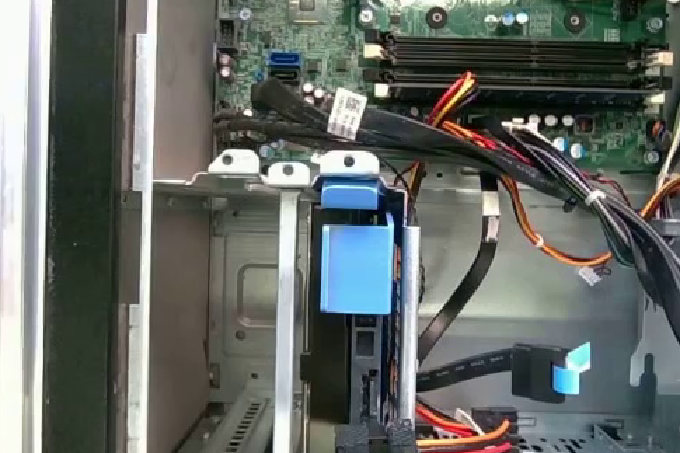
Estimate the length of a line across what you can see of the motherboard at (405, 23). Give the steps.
True span ≈ 24.2 cm
Endpoints: (218, 23), (666, 23)
Span in pixels = 666 - 218 = 448 px
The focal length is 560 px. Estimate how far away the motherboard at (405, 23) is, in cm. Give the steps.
Depth = focal length × true span / span in pixels = 560 × 24.2 / 448 = 30.2 cm
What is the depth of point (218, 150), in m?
0.31
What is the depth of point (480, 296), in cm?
31.9
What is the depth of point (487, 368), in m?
0.21
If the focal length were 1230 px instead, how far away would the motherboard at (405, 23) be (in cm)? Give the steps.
Depth = focal length × true span / span in pixels = 1230 × 24.2 / 448 = 66.4 cm
